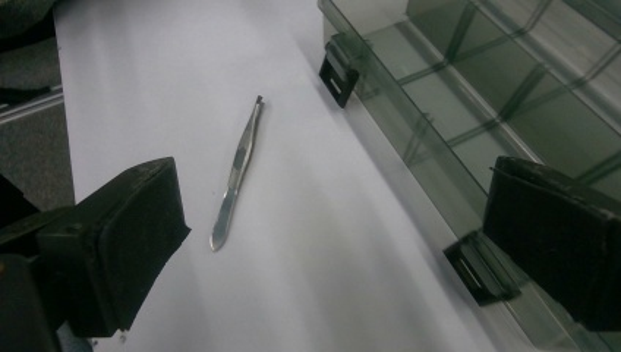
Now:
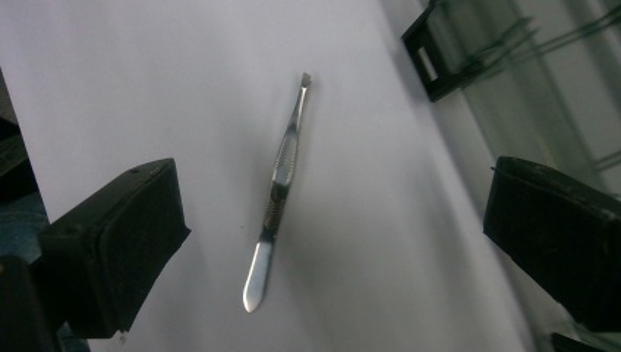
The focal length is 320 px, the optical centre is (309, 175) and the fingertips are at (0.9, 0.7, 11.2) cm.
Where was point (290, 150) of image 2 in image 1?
[248, 139]
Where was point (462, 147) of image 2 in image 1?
[367, 136]
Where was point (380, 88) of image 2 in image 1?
[309, 104]
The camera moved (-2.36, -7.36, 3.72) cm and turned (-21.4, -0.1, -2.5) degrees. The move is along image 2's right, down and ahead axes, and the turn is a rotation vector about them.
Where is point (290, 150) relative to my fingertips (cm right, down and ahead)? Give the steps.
Match in image 1: (248, 139)
Lens distortion: small
With the camera's turn undone = (248, 139) rotated by (21.4, 0.1, 2.5) degrees = (246, 3)
Disparity in y = 3 - 150 = -147 px
Pixels from centre = 3 - 175 = -172 px
Depth = (focal length × move down - pixels from centre × move ahead) / disparity = (320 × (-7.36) - (-172) × 3.72) / (-147) = (-2355.2 - (-639.84)) / (-147) = -1715.36 / (-147) = 11.7 cm
Right of the camera = (x - centre x) × depth / focal length = (290 - 309) × 11.7 / 320 = -0.7 cm
Down from the camera = (y - centre y) × depth / focal length = (150 - 175) × 11.7 / 320 = -0.9 cm
Offset = (right, down, depth) - fingertips = (-0.7, -0.9, 11.7) - (0.9, 0.7, 11.2) = (-1.6, -1.6, 0.5) cm
Between the fingers? maybe
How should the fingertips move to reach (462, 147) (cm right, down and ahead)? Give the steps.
Match in image 1: (367, 136)
Lens distortion: small
With the camera's turn undone = (367, 136) rotated by (21.4, 0.1, 2.5) degrees = (380, 5)
Disparity in y = 5 - 147 = -142 px
Pixels from centre = 5 - 175 = -170 px
Depth = (focal length × move down - pixels from centre × move ahead) / disparity = (320 × (-7.36) - (-170) × 3.72) / (-142) = (-2355.2 - (-632.4)) / (-142) = -1722.8 / (-142) = 12.1 cm
Right of the camera = (x - centre x) × depth / focal length = (462 - 309) × 12.1 / 320 = 5.8 cm
Down from the camera = (y - centre y) × depth / focal length = (147 - 175) × 12.1 / 320 = -1.1 cm
Offset = (right, down, depth) - fingertips = (5.8, -1.1, 12.1) - (0.9, 0.7, 11.2) = (4.9, -1.8, 0.9) cm
Between the fingers? maybe
